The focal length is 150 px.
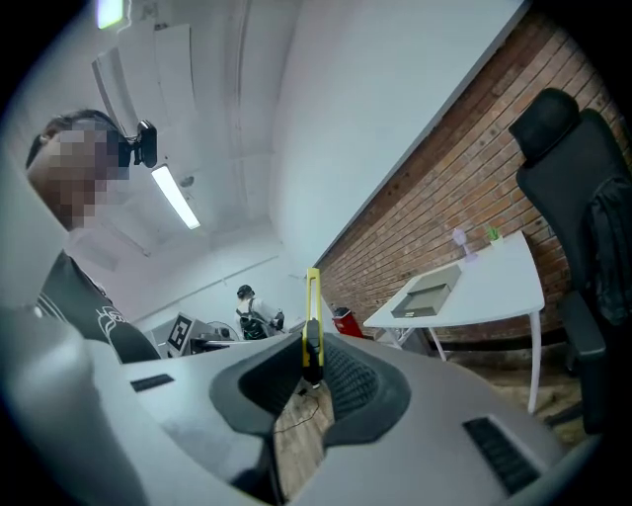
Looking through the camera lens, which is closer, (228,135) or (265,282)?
(228,135)

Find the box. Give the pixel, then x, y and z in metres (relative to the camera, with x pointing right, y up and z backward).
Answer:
[424, 294], at (0.523, -0.196, -0.616)

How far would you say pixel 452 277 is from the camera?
0.505 metres

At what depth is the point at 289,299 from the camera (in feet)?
9.052

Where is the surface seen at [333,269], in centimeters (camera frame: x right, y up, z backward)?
(24.4, -22.4, -209.1)

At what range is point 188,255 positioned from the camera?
2468mm

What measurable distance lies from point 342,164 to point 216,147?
1.648m

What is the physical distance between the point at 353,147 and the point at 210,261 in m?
3.017

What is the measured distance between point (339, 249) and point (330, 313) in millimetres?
1607

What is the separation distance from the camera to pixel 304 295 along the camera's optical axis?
9.418 ft

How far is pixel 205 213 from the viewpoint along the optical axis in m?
2.272

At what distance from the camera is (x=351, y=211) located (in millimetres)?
1191

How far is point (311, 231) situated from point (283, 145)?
3.822ft

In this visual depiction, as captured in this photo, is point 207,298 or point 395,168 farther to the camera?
point 207,298

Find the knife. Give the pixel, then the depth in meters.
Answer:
(312, 319), 0.113 meters

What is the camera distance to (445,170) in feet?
1.960

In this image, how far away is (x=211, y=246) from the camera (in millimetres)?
2686

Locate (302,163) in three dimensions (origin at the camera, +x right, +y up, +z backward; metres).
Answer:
(-0.145, 0.977, -1.468)

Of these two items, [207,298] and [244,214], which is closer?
[207,298]
